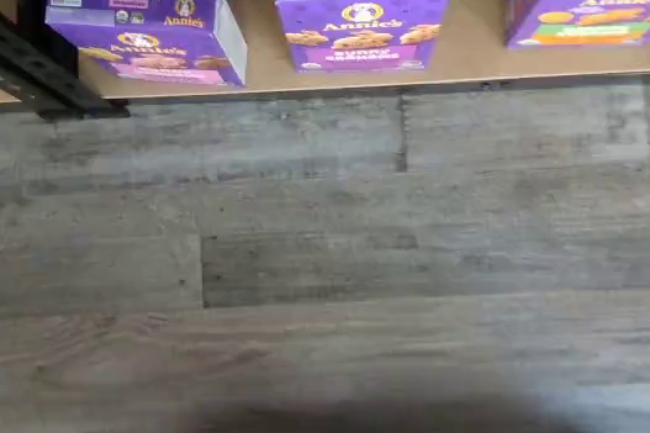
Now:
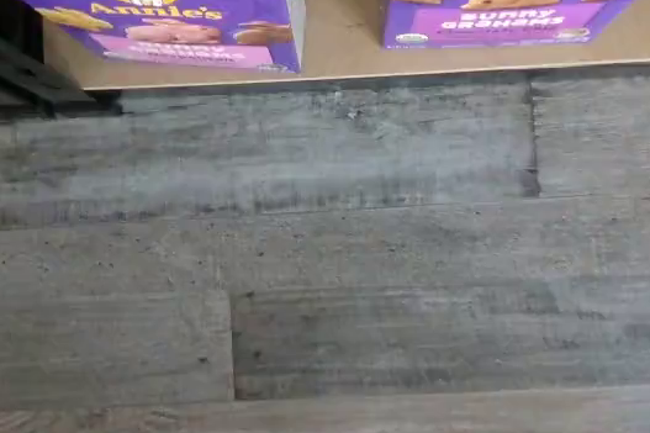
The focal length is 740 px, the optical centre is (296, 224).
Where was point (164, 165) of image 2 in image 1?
[157, 151]
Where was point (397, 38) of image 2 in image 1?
[303, 66]
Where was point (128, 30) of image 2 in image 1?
[132, 60]
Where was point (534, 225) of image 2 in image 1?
[403, 190]
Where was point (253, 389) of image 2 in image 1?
[216, 300]
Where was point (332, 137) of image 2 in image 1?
[270, 131]
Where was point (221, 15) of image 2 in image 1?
[185, 52]
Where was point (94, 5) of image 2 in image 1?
[112, 46]
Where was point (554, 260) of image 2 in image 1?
[416, 213]
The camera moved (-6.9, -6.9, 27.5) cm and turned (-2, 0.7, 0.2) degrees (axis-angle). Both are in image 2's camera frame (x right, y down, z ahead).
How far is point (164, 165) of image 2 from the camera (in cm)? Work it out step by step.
Match in image 1: (157, 151)
Lens distortion: small
With the camera's turn undone = (157, 151) rotated by (2, -0.7, -0.2) degrees = (147, 125)
Shift in y = 125 − 165 = -40 px
Pixels from centre = 125 − 224 = -99 px
Depth = (focal length × move down − pixels from centre × move ahead) ÷ shift = (740 × (-6.9) − (-99) × 27.5) ÷ (-40) = (-5106 − (-2722.5)) ÷ (-40) = -2383.5 ÷ (-40) = 59.6 cm
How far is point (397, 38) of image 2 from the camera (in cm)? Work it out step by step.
Match in image 1: (303, 66)
Lens distortion: small
With the camera's turn undone = (303, 66) rotated by (2, -0.7, -0.2) degrees = (293, 39)
Shift in x = 293 − 397 = -104 px
Pixels from centre = 293 − 296 = -3 px
Depth = (focal length × move right − pixels from centre × move ahead) ÷ shift = (740 × (-6.9) − (-3) × 27.5) ÷ (-104) = (-5106 − (-82.5)) ÷ (-104) = -5023.5 ÷ (-104) = 48.3 cm
